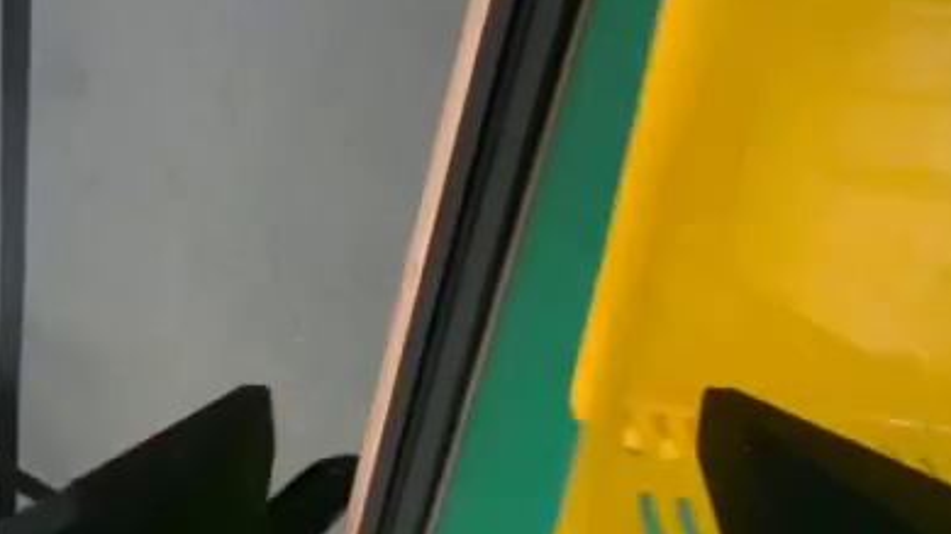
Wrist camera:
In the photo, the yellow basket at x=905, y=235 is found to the right of the gripper.
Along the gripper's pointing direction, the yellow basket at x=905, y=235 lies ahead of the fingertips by 0.078 m.
